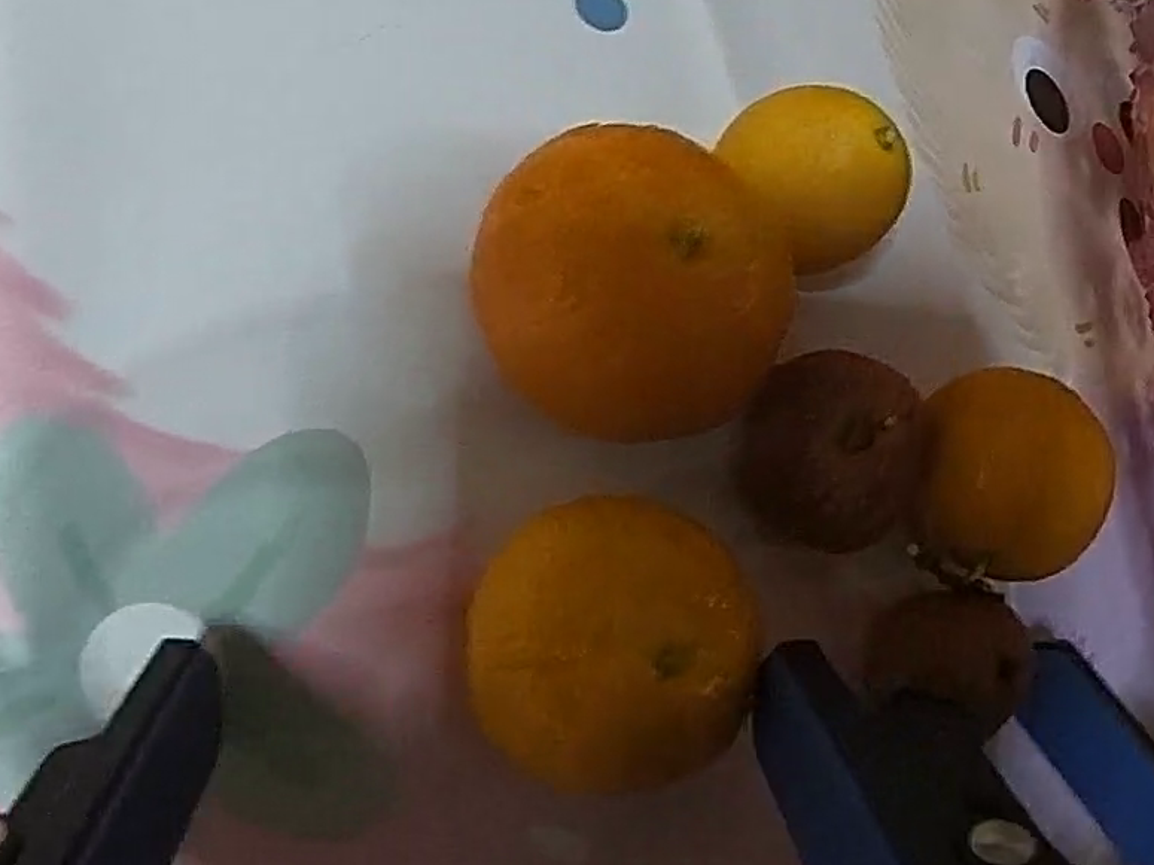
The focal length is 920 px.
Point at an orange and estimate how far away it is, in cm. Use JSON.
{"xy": [611, 639], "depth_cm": 10.6}
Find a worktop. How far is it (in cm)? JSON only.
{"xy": [183, 6], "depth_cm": 13.4}
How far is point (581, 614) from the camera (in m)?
0.11
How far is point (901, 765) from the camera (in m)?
0.08
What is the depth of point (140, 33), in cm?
13.2
